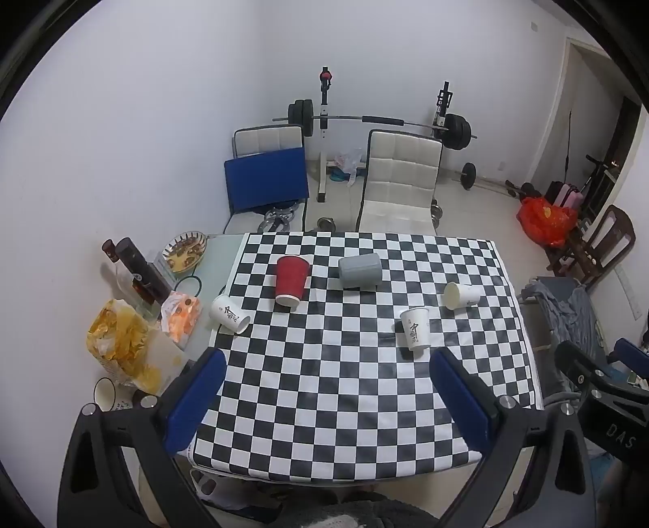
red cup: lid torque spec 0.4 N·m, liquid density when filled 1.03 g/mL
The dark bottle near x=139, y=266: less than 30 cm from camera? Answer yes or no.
no

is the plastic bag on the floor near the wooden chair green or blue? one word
Red

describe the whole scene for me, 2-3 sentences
A table with a black and white checkered cover has several cups on it, some upright and some tipped over, with bottles and food packets off to the left. Black gripper arms with blue pads reach in from the bottom of the view. Behind the table are two white chairs, a barbell on a rack, and a doorway on the right.

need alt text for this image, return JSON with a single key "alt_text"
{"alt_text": "Paper cups on a black and white checkered tabletop, seen between robot gripper arms, with white chairs and a barbell rack behind"}

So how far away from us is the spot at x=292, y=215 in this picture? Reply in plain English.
Depth: 150.7 cm.

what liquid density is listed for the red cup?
The listed liquid density for the red cup is 1.03 g/mL.

